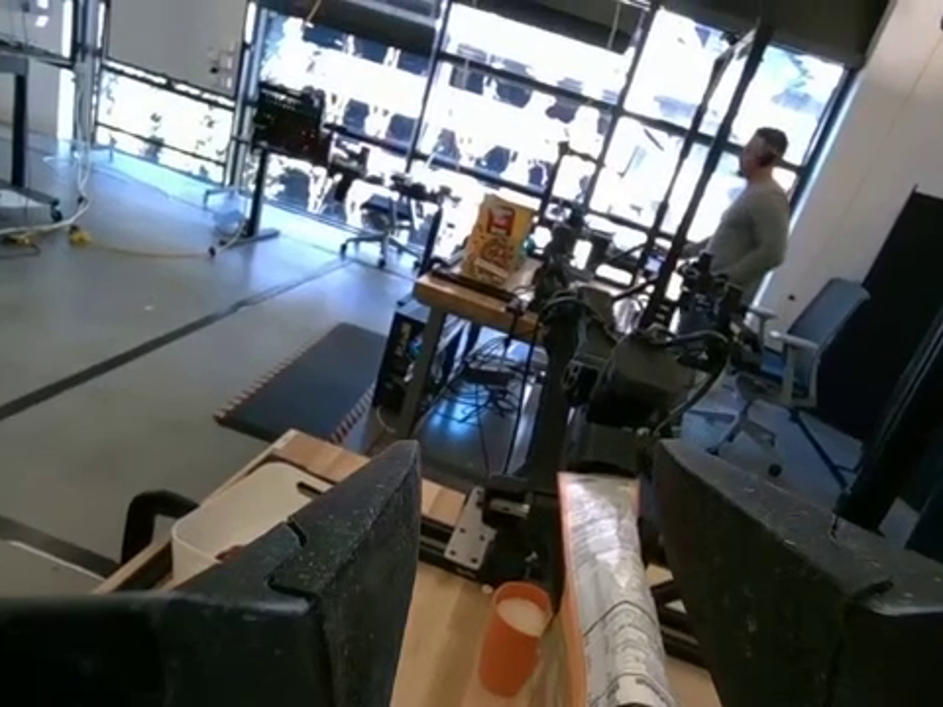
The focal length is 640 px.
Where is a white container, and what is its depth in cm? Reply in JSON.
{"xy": [232, 519], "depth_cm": 71.5}
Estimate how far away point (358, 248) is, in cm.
516.9
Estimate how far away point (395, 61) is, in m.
4.58
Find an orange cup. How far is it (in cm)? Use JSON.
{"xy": [521, 611], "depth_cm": 68.7}
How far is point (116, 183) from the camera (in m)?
4.98
